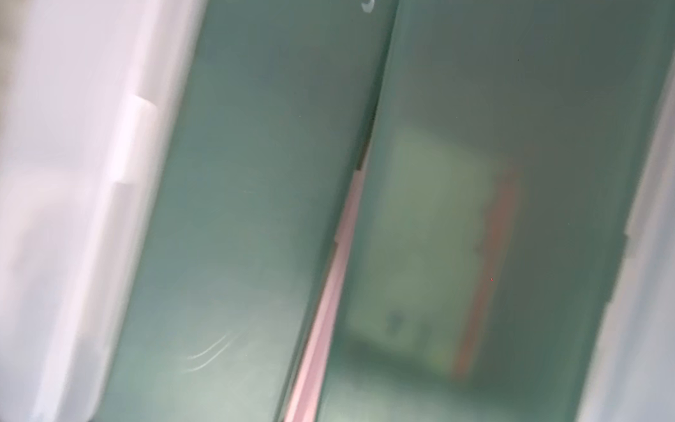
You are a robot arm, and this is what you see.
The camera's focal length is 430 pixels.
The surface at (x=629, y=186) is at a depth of 4.7 in.
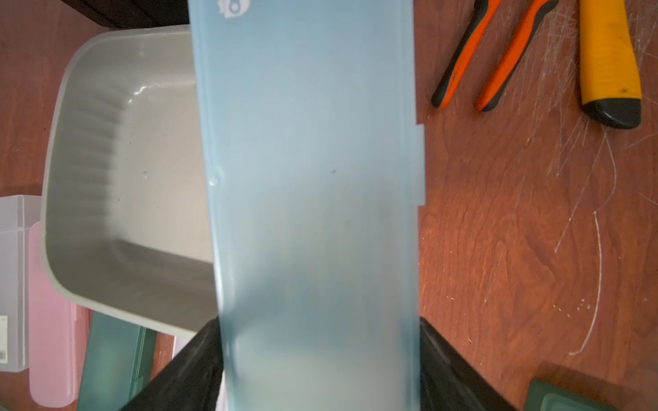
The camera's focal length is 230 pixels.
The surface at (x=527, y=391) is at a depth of 8.1 in.
